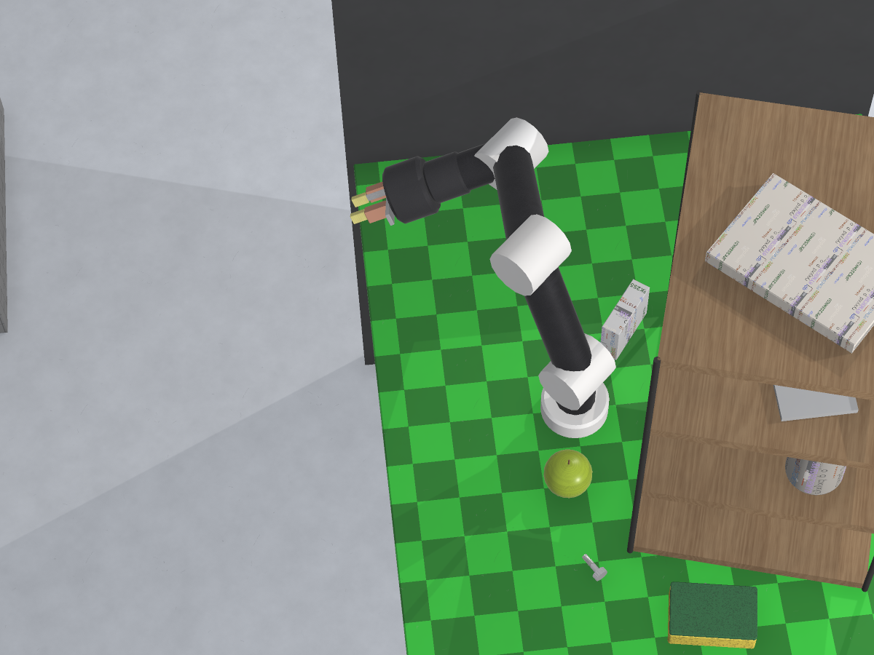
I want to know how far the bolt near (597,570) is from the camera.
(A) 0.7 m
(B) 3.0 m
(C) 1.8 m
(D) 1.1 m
B
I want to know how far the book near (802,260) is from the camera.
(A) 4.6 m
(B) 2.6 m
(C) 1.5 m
B
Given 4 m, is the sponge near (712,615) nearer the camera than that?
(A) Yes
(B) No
A
